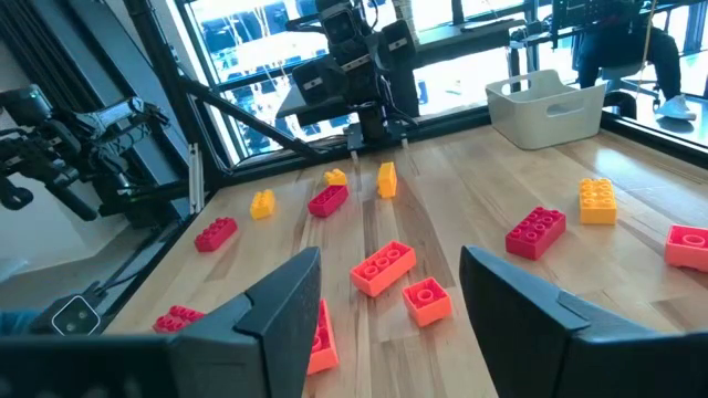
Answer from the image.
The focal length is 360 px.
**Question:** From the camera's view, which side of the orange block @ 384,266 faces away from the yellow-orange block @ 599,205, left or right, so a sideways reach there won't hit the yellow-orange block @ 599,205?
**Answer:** left

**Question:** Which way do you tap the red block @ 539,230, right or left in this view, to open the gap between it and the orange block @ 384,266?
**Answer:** right

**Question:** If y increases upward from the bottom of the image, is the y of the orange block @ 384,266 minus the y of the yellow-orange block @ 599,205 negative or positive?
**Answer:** negative

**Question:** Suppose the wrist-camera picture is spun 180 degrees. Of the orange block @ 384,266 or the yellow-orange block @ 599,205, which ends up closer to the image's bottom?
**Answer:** the yellow-orange block

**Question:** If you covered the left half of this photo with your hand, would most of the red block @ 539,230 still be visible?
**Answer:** yes

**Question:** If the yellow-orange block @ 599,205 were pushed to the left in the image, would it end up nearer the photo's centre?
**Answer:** yes

